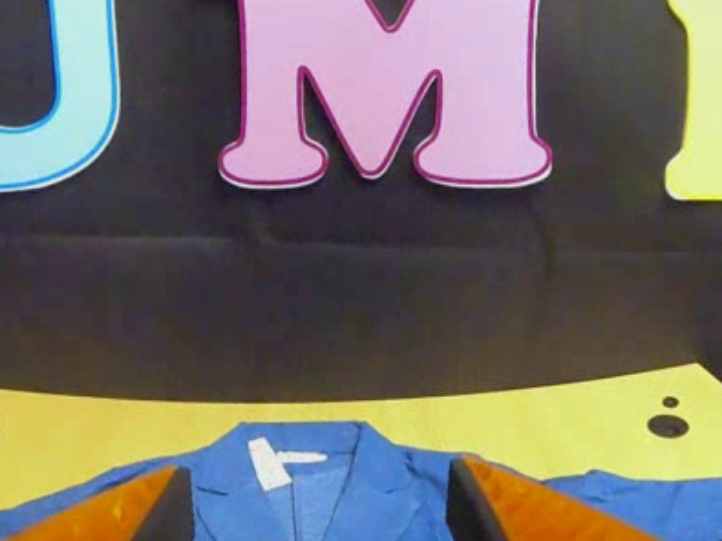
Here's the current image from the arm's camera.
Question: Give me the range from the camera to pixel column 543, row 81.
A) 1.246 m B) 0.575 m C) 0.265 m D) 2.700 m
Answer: B

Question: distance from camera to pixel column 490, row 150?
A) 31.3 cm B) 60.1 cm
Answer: B

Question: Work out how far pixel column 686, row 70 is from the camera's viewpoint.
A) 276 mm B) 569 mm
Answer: B

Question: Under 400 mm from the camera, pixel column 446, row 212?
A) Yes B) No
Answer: B

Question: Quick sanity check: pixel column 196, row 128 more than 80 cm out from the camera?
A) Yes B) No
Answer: B

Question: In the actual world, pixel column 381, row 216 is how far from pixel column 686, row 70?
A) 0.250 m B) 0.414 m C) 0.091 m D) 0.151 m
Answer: B

